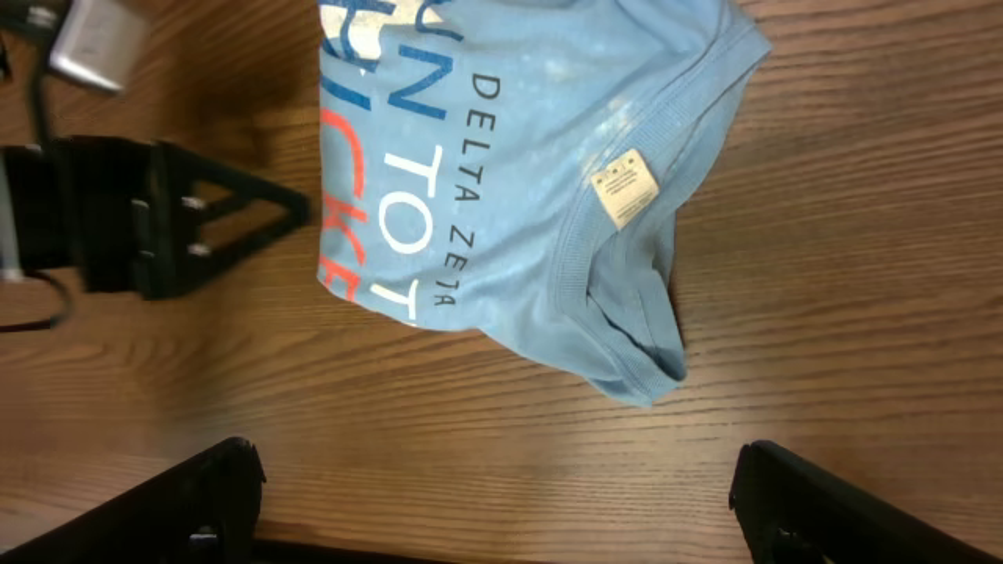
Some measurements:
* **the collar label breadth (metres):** 0.029
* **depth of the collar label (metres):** 0.269
